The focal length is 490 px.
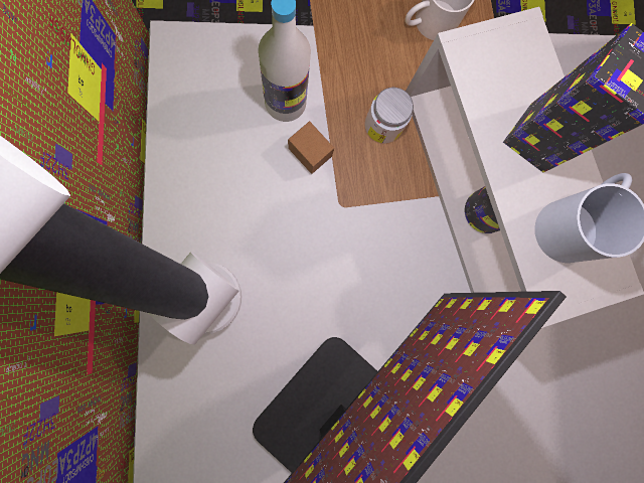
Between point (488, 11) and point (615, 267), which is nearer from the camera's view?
point (615, 267)

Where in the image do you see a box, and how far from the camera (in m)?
(310,147), 0.828 m

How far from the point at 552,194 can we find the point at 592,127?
0.510 feet

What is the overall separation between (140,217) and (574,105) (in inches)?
28.40

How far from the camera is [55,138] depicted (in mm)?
575

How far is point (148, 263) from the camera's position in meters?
0.506

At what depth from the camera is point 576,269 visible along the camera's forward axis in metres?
0.677

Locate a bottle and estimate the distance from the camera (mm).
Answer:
[285,63], 684 mm

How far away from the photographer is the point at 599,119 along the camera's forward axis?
0.528 metres

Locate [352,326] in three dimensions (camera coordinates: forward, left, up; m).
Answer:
(0.854, -0.054, -0.149)

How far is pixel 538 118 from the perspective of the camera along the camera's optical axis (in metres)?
0.593

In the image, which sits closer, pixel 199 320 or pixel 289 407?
pixel 199 320

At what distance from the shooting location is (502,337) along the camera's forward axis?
0.466m

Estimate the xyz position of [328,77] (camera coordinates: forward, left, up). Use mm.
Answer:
(901, -12, 302)

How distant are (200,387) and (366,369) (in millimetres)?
283

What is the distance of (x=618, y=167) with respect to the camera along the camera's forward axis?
0.920 m

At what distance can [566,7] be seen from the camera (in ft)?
5.714

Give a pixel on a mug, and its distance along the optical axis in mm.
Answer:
(600, 221), 669 mm

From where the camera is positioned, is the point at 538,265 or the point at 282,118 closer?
the point at 538,265

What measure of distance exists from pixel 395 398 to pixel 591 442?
49.9 centimetres
